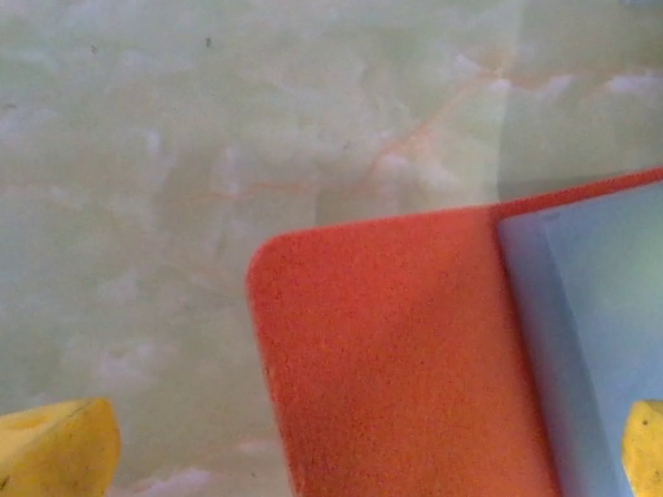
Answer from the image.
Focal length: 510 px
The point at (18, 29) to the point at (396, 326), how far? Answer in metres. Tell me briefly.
From the point at (18, 29) to the point at (396, 326) it is 0.119 m.

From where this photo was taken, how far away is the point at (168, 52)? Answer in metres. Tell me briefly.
From the lens, the point at (168, 52) is about 0.129 m away.

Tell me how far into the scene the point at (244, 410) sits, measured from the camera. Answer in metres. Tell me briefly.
The point at (244, 410) lies at roughly 0.125 m from the camera.

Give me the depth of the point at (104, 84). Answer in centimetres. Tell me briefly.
Seen from the camera, the point at (104, 84) lies at a depth of 12.9 cm.

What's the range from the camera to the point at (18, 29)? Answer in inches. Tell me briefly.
The estimated depth of the point at (18, 29) from the camera is 5.1 in.

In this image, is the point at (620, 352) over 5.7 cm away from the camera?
yes

